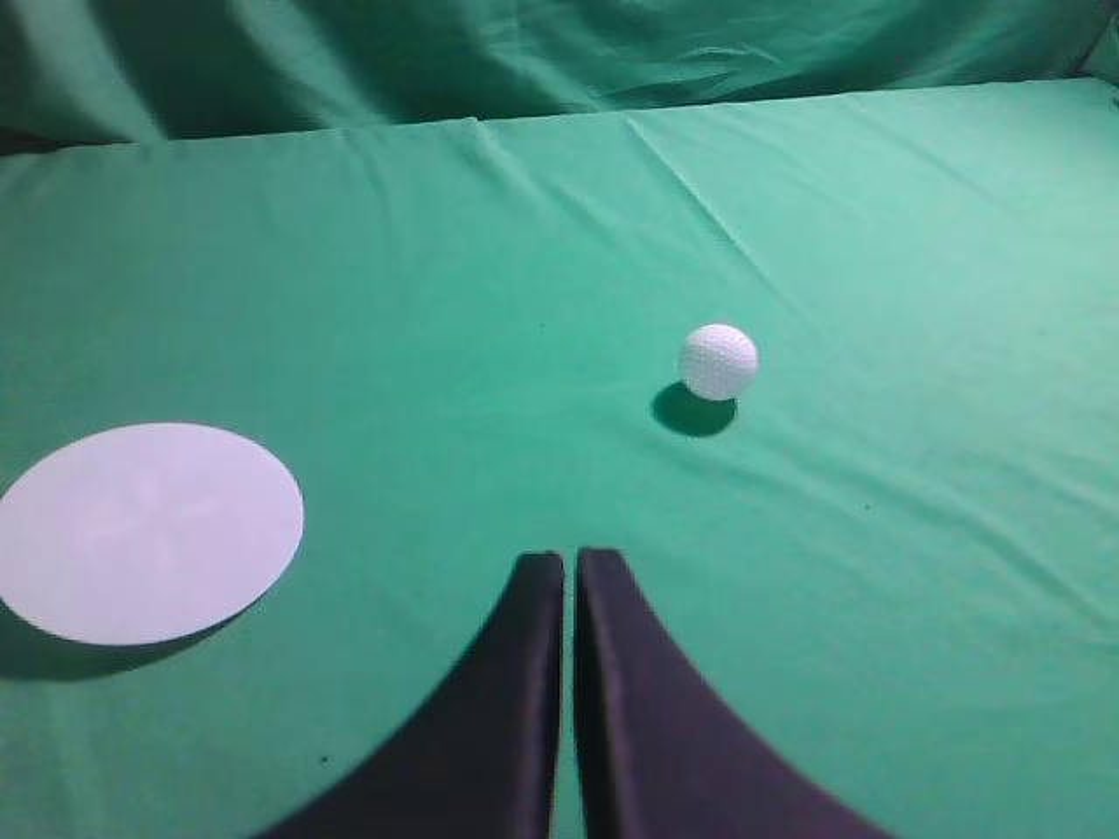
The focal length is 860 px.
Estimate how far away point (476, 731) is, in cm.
7.4
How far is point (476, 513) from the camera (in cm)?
35.8
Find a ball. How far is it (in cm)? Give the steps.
Location: (721, 353)
Edges: (681, 361), (757, 361)
Apparent span = 757 - 681 = 76 px
Real span ≈ 3.6 cm
Distance from the camera = focal length · real span / apparent span = 860 · 3.6 / 76 = 40.7 cm
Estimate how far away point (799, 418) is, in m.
0.420
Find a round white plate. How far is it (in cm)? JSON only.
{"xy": [145, 532], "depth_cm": 33.2}
